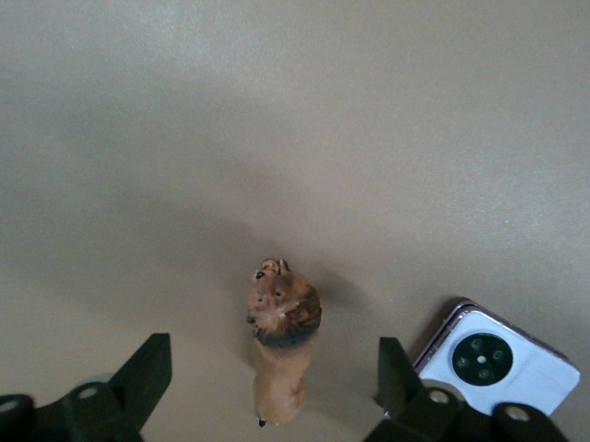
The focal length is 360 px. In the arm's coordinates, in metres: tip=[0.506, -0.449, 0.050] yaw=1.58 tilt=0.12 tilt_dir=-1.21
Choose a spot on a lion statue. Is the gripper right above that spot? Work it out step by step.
Lion statue: pixel (280, 354)
Spot straight below the gripper: (275, 359)
Offset right in the picture: about 0.003 m
Offset up in the picture: about 0.005 m
Picture right, in the arm's axes = (cos(yaw), sin(yaw)) = (cos(1.58), sin(1.58)) = (-0.009, 1.000)
Picture up, in the arm's axes = (-sin(yaw), cos(yaw)) = (-1.000, -0.009)
Move = offset right * picture right + offset up * picture up = 0.003 * (-0.009, 1.000) + 0.005 * (-1.000, -0.009) = (-0.005, 0.003) m
New position = tip + move = (0.506, -0.449) + (-0.005, 0.003) = (0.501, -0.446) m
Length of the move = sqrt((-0.005)^2 + 0.003^2) = 0.006 m
Lined up (within 0.02 m)? 0.006 < 0.02, so yes
